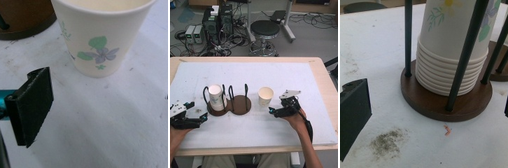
- depth at the spot at pixel (16, 44): 16.7 cm
- est. distance the lone flowered cup at (101, 38) to the spot at pixel (133, 139): 8.3 cm
- the spot at pixel (57, 110) vs the spot at pixel (70, 15) closest: The spot at pixel (70, 15)
- deeper object, the spot at pixel (53, 37) vs the lone flowered cup at (101, 38): The spot at pixel (53, 37)
- distance from camera to the spot at pixel (133, 139): 12.0 cm
